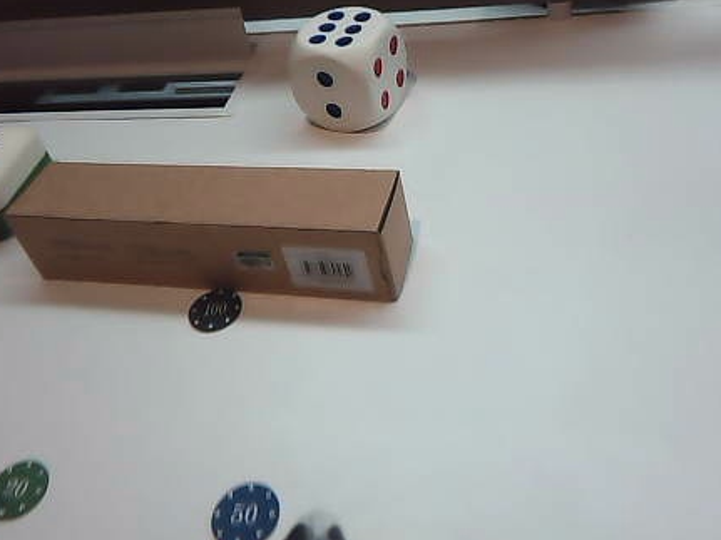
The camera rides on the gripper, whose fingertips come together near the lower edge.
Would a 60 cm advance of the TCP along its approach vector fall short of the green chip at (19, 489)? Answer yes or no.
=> no
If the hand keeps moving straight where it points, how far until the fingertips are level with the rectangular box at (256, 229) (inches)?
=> About 14.7 in, forward only.
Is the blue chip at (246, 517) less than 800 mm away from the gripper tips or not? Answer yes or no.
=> yes
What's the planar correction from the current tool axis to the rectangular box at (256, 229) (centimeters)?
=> Move the gripper 8.7 cm left and 18.5 cm down.
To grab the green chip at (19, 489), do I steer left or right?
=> From what I can see, left.
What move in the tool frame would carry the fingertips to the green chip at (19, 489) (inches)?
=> Measured from the fingertips in the gripper's frame, the green chip at (19, 489) lies 8.7 in left, 11.7 in down and 9.8 in forward.
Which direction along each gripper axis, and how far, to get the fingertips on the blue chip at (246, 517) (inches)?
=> In the end effector's own frame, reaching the blue chip at (246, 517) takes a move of 2.9 in left, 11.0 in down and 8.6 in forward.
